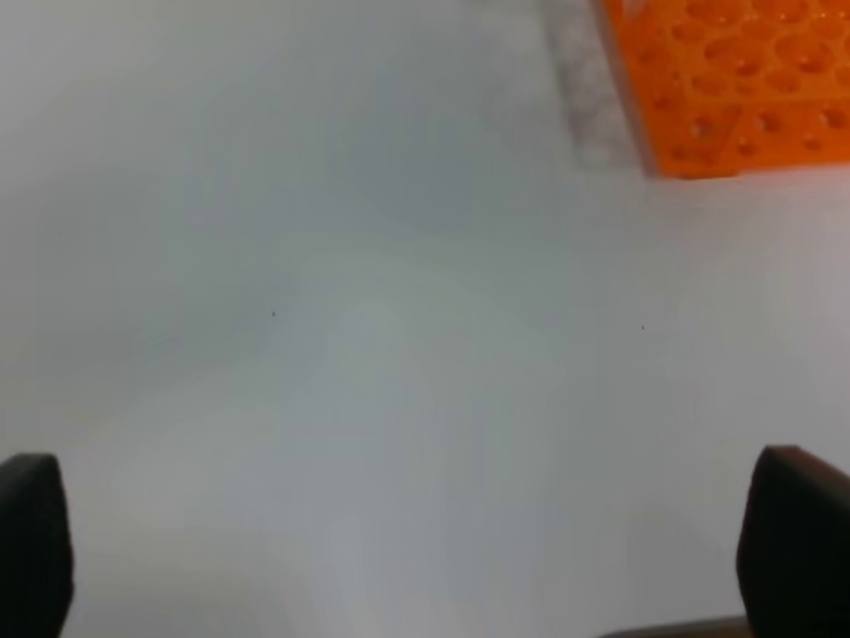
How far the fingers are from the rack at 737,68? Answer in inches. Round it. 17 inches.
